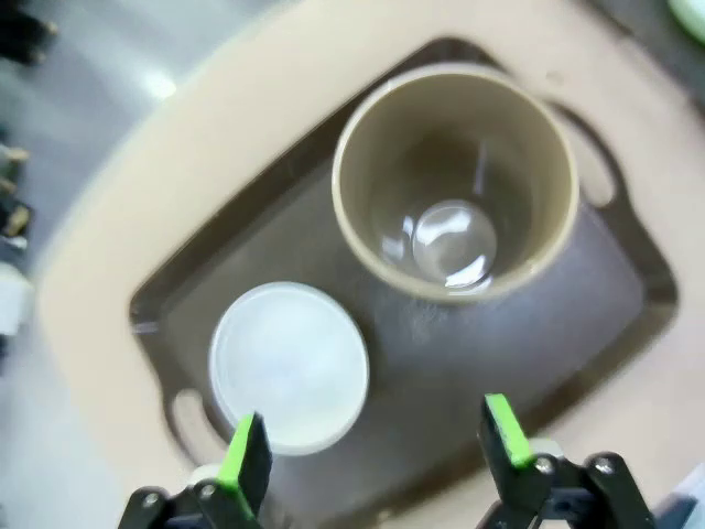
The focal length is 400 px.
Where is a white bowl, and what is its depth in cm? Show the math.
Pixel: (289, 367)
Endpoints: (218, 321), (361, 412)
Apparent size = sqrt((361 - 218)**2 + (412 - 321)**2) = 169 px
True size ~ 12.3 cm
Distance from the camera = focal length * true size / apparent size = 400 * 12.3 / 169 = 29.1 cm
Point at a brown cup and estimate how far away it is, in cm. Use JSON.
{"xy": [454, 182], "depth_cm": 25.6}
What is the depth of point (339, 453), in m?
0.28
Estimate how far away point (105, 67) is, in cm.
137.8
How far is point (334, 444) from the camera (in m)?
0.28
